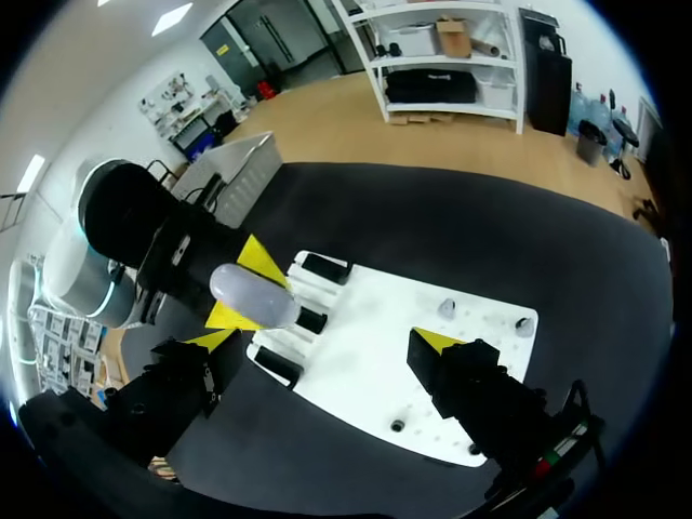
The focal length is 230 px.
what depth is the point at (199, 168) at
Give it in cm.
Approx. 57.9 centimeters
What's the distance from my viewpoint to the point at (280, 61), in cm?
Approx. 302.0 centimeters
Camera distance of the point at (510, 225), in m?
Approx. 0.210 meters
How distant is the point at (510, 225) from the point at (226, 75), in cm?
Approx. 548.5 centimeters
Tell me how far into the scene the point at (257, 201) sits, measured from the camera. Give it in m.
Approx. 0.433 meters
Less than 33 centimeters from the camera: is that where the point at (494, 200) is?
Yes
